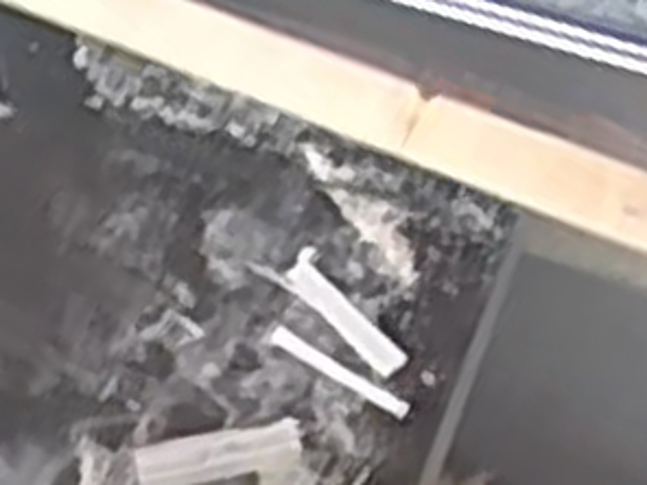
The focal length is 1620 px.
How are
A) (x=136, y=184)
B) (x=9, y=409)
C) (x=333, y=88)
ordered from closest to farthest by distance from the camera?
(x=333, y=88)
(x=9, y=409)
(x=136, y=184)

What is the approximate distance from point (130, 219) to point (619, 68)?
1.117 ft

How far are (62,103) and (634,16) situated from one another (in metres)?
0.373

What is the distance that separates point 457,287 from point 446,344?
0.029 m

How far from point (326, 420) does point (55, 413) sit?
0.117 meters

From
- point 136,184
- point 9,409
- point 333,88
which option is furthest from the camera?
point 136,184

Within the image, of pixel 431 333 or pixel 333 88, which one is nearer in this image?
pixel 333 88

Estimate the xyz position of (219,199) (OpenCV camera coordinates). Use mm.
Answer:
(-50, -20, 779)

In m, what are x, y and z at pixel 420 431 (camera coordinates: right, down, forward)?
(0.042, 0.082, 0.707)

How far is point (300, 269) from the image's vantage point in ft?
2.470

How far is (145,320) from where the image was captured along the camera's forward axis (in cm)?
73.3

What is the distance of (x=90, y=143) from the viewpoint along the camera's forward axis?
0.791 m

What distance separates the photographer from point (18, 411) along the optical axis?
0.707 metres

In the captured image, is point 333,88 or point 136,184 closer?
point 333,88

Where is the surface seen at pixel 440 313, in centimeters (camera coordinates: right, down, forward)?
(5.4, 3.2, 74.4)

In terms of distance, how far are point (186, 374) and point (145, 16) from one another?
0.769ft

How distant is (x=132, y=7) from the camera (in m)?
0.528

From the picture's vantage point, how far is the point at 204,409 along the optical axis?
0.711m

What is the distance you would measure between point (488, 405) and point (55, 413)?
0.554 meters

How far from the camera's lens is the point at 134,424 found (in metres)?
0.705

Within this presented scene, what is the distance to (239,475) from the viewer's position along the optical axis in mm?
689

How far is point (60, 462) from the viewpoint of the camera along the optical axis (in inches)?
27.33

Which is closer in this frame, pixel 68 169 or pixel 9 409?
pixel 9 409
